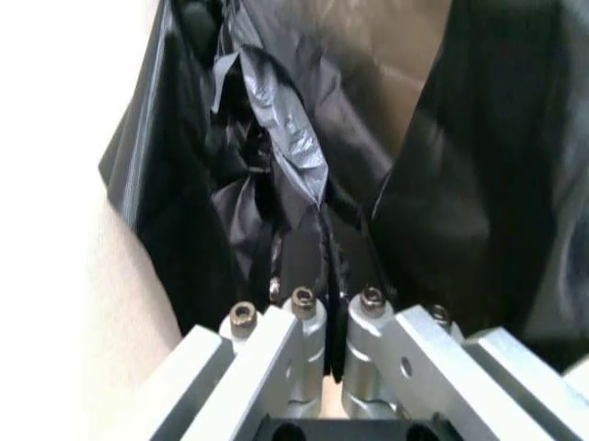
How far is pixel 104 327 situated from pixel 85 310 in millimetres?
16

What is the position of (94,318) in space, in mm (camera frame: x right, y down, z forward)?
(-145, 52, 215)

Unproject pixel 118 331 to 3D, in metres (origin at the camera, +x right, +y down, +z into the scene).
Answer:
(-0.133, 0.062, 0.225)

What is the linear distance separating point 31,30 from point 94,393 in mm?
192

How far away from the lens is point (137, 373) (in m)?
0.234

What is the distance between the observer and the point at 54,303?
7.86 inches

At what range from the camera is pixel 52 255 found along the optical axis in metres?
0.199

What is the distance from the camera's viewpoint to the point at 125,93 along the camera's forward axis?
0.229 m

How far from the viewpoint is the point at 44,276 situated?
0.644 ft

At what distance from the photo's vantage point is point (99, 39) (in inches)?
8.58

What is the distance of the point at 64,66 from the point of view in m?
0.205

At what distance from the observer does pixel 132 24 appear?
0.762 feet

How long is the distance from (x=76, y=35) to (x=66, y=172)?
2.92 inches

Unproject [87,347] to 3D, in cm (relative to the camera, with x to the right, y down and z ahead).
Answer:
(-14.8, 6.7, 21.2)

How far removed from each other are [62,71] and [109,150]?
0.162 feet

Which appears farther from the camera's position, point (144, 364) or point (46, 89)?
point (144, 364)

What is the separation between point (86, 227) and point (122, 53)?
10.4 centimetres

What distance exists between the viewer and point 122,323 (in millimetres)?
227

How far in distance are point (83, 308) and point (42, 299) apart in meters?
0.024

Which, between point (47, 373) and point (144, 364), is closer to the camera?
point (47, 373)

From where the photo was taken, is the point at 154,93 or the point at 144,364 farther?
the point at 144,364
